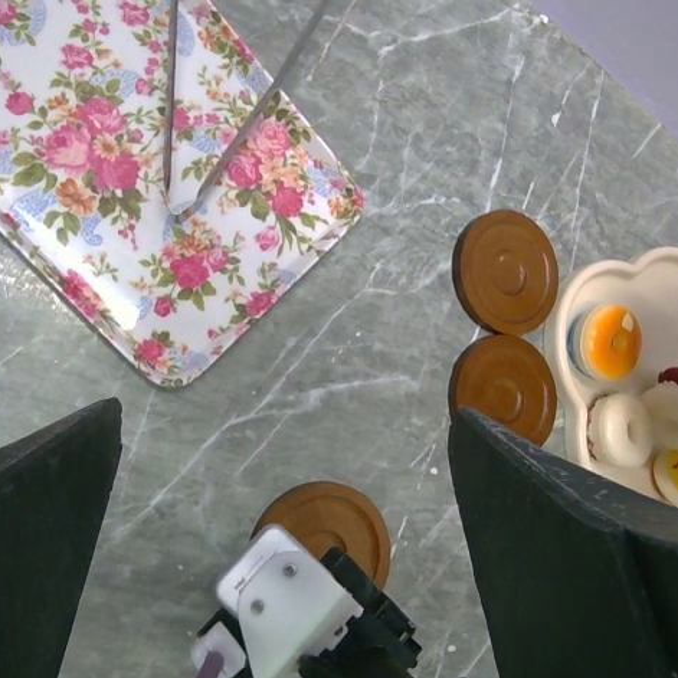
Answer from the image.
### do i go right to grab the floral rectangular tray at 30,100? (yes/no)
no

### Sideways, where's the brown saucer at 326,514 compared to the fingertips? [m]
right: 0.019 metres

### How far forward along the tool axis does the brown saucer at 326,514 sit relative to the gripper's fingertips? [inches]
about 3.4 inches

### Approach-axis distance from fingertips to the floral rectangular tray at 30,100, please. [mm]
about 264 millimetres

